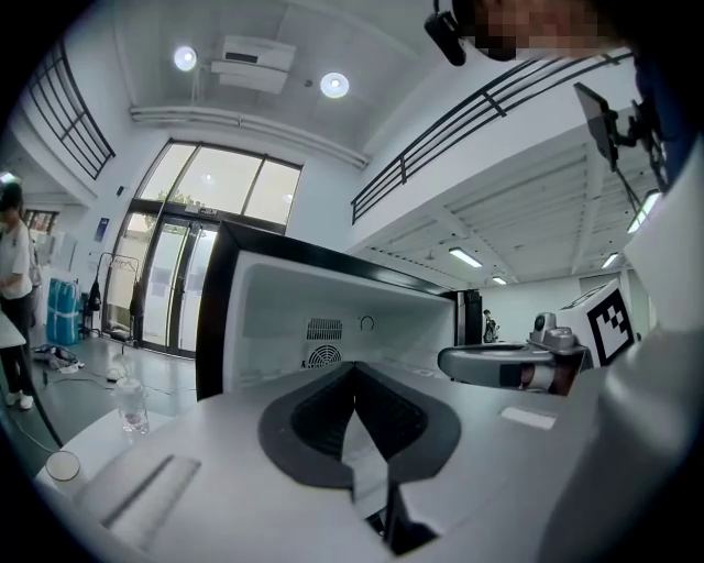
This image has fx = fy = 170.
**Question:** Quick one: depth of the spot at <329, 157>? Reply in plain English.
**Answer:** About 3.17 m from the camera.

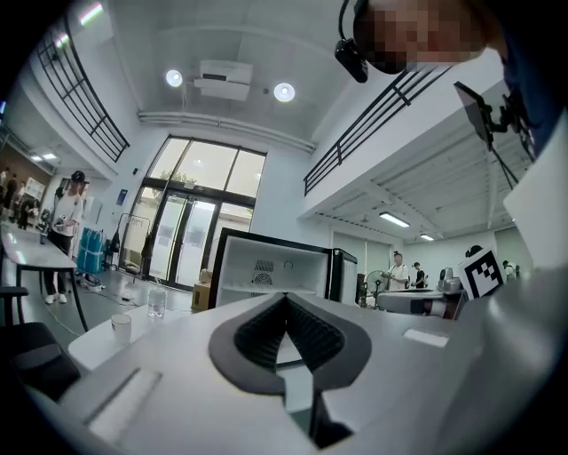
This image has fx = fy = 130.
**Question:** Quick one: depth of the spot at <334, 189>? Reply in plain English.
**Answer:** About 2.19 m from the camera.

